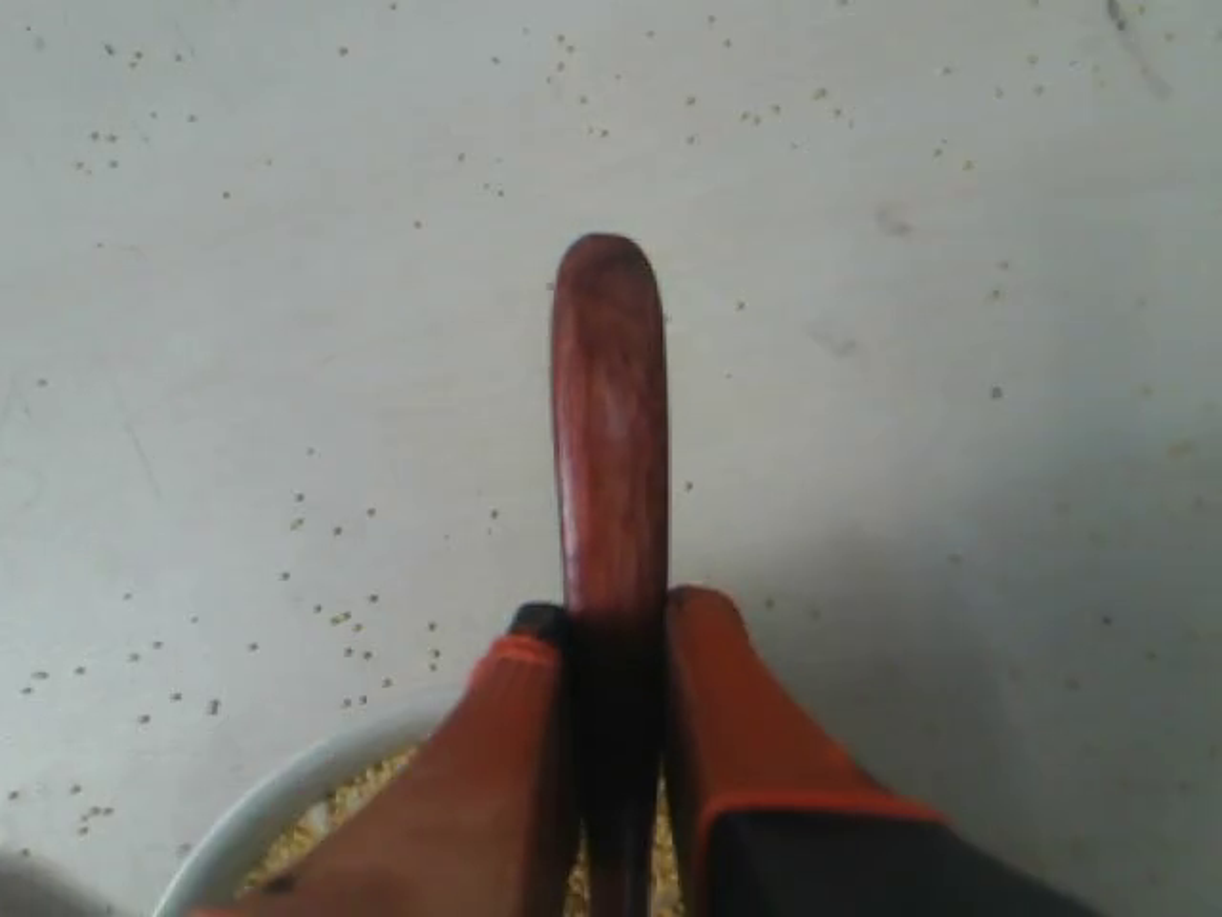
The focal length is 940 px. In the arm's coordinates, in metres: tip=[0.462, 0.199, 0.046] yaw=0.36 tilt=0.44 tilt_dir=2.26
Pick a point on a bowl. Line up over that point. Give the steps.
Bowl: pixel (239, 839)
Going straight down, the gripper lands at: (620, 685)
Gap right in the picture ≈ -0.062 m
Gap up in the picture ≈ -0.030 m
Picture right, in the arm's axes = (cos(yaw), sin(yaw)) = (cos(0.36), sin(0.36)) = (0.936, 0.352)
Picture up, in the arm's axes = (-sin(yaw), cos(yaw)) = (-0.352, 0.936)
Move = gap right × picture right + gap up × picture up = -0.062 × (0.936, 0.352) + (-0.030) × (-0.352, 0.936) = (-0.047, -0.050) m
New position = tip + move = (0.462, 0.199) + (-0.047, -0.050) = (0.415, 0.149) m
Length of the move = √((-0.047)² + (-0.050)²) = 0.069 m
Lined up to begin with (within 0.02 m)? 0.069 ≥ 0.02, so no
